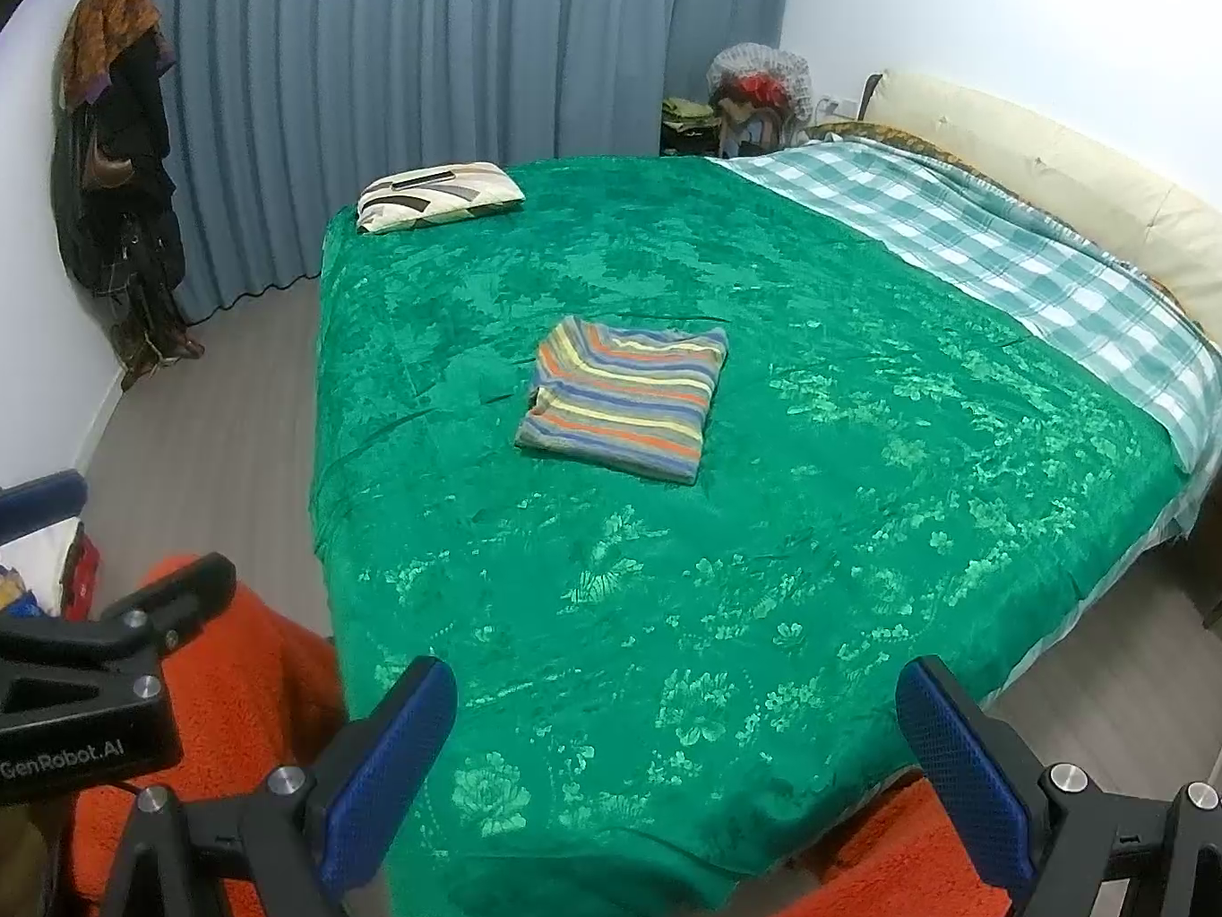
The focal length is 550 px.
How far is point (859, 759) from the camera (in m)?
0.344
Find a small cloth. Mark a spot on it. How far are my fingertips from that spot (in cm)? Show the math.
Where the fingertips would meet: pixel (674, 656), depth ≈ 12.9 cm
Small cloth: pixel (622, 401), depth ≈ 60.4 cm
Forward = object depth - fingertip depth = 60.4 - 12.9 = 47.5 cm
Right of the fingertips ≈ -5.4 cm
Down from the fingertips ≈ -15.1 cm
Straight-line distance = sqrt(forward^2 + right^2 + down^2) = sqrt(47.5^2 + (-5.4)^2 + (-15.1)^2) = 50.1 cm
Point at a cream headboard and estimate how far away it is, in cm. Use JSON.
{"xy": [1090, 185], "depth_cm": 104.1}
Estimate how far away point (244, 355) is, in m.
1.503
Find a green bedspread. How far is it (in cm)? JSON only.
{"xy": [676, 667], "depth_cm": 38.6}
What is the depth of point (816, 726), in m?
0.354
